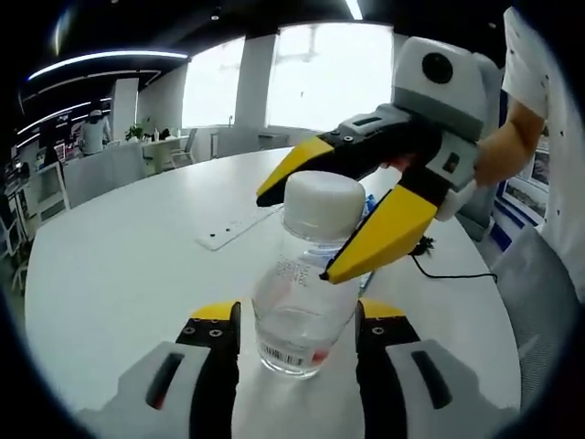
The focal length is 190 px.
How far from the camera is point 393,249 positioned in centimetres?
7.1

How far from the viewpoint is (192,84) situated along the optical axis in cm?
300.3

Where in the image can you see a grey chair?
(539, 302)

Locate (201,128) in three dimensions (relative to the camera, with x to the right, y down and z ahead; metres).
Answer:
(-1.925, -1.779, 3.215)

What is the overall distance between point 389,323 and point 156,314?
0.24 metres

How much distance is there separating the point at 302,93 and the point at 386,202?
285.1 centimetres

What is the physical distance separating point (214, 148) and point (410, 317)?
314.1 centimetres

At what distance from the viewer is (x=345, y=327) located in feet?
0.64

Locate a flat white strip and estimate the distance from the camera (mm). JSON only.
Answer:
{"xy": [233, 229], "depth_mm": 362}

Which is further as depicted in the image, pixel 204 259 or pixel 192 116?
pixel 192 116

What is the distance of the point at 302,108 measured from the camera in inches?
95.12

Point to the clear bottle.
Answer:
(306,283)

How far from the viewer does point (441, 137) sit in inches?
3.72

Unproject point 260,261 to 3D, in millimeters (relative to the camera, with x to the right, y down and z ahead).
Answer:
(-58, 67, 288)

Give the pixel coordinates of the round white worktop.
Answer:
[119, 274]

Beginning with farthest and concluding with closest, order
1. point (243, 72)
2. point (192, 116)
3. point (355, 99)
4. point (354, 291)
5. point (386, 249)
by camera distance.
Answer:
point (192, 116) → point (243, 72) → point (355, 99) → point (354, 291) → point (386, 249)

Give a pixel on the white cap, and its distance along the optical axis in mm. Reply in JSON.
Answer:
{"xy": [322, 206], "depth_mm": 65}

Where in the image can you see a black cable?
(449, 277)

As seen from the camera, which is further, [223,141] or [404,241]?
[223,141]

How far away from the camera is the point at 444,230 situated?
46.1 centimetres

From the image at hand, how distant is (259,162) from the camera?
0.95 metres

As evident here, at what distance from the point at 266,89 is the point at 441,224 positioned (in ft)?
9.66

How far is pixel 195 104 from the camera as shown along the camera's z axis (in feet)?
10.39
